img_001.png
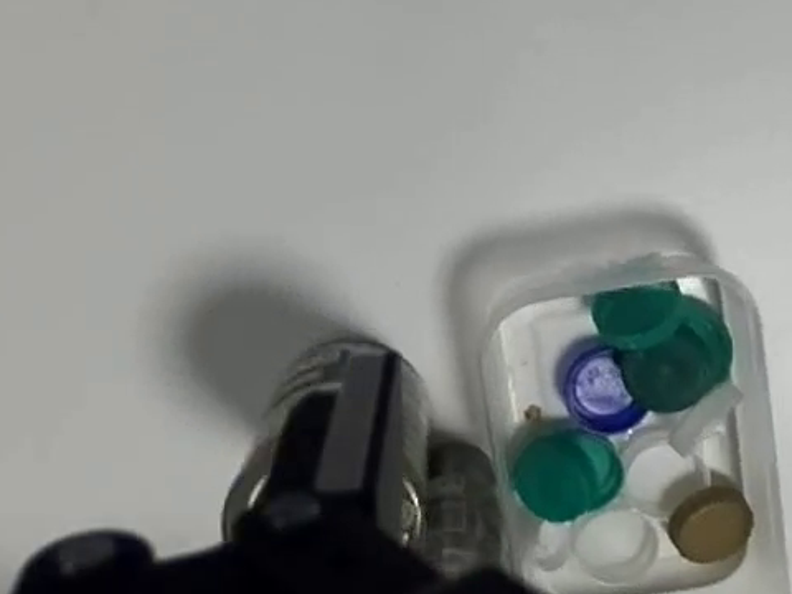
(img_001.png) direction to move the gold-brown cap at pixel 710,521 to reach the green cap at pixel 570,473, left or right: left
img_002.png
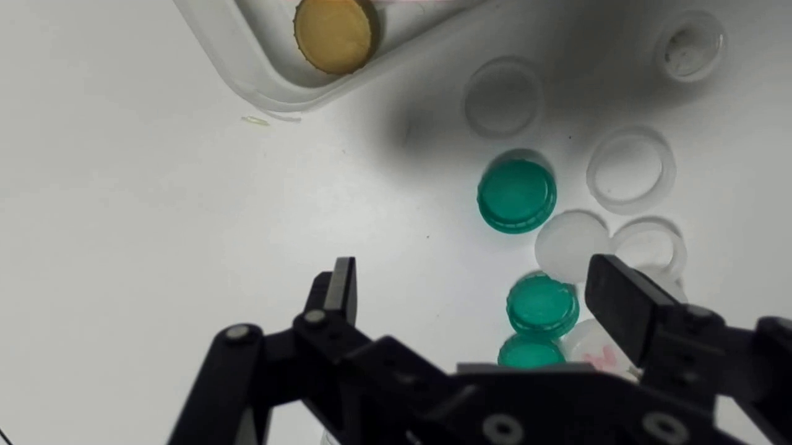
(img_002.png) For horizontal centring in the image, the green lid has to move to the left.
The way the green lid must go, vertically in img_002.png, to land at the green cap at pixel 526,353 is down.
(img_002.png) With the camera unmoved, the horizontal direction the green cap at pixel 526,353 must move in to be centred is left.
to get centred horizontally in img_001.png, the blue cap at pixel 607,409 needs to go left.
